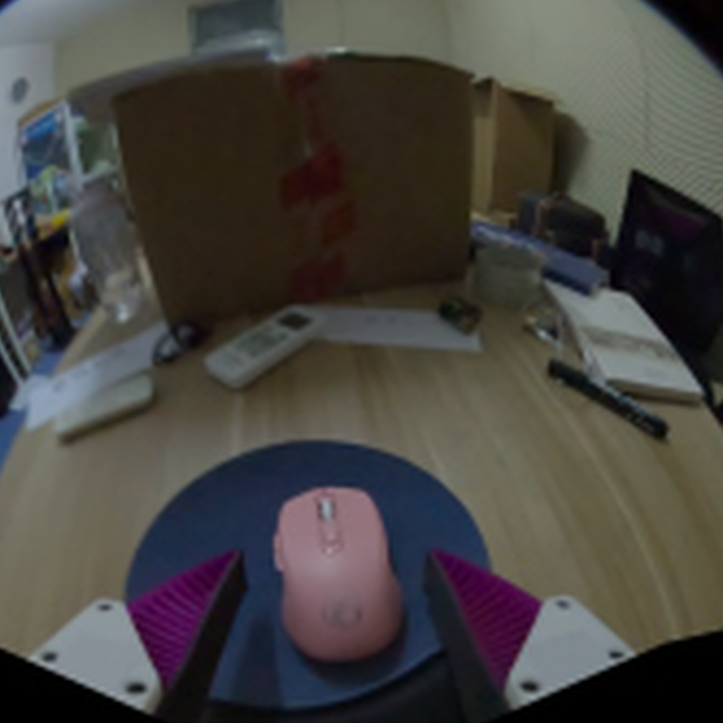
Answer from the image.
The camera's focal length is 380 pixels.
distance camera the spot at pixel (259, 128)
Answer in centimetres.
Approx. 33.8 cm.
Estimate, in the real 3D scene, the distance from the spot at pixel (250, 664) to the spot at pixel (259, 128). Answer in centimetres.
Approx. 45.5 cm.
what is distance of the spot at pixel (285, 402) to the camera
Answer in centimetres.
Approx. 32.9 cm.
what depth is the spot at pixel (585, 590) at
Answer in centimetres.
Approx. 17.7 cm.
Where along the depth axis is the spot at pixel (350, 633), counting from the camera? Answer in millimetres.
Approx. 142 mm.
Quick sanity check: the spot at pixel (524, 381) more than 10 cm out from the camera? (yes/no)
Yes.
